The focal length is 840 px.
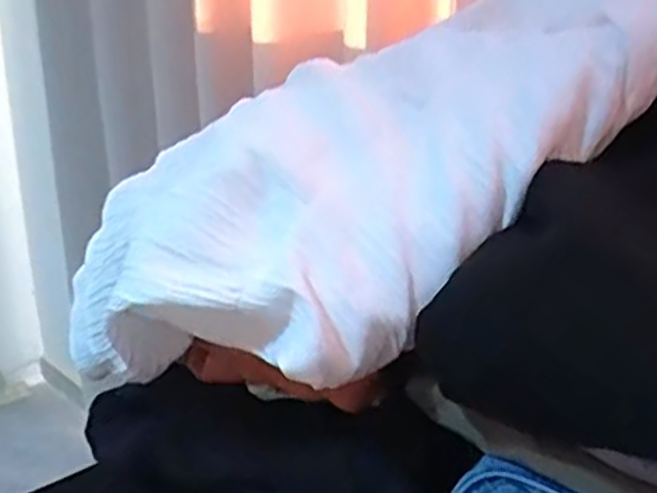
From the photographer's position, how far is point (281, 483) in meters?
0.53

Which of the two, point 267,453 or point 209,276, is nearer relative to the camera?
point 209,276

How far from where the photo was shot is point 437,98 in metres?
0.48

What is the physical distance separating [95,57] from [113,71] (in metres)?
0.05

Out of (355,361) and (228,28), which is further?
(228,28)

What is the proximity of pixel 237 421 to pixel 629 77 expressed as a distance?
1.015ft

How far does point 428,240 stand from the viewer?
16.55 inches

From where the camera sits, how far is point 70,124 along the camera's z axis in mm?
1410

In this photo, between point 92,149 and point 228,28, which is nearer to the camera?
point 228,28

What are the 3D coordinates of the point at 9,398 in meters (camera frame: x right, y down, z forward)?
(-0.807, 0.387, 2.117)

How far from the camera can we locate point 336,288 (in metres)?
0.41

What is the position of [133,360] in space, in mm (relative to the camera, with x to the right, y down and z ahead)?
(-115, 67, 492)

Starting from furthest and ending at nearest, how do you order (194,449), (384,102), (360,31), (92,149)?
1. (92,149)
2. (360,31)
3. (194,449)
4. (384,102)

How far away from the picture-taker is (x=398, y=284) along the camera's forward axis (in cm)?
41.2

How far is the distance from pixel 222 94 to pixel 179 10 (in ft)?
0.42

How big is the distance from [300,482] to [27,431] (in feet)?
5.92

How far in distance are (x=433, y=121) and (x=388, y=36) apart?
1.622 ft

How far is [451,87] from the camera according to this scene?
48.6cm

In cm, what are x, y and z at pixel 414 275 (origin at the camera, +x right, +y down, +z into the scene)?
(4.3, 1.4, 41.5)

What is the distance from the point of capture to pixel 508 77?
470 mm

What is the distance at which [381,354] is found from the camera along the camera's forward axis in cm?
41.4

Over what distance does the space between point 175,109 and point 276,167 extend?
783 mm

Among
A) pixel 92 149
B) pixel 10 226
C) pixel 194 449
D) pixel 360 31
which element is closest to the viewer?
pixel 194 449
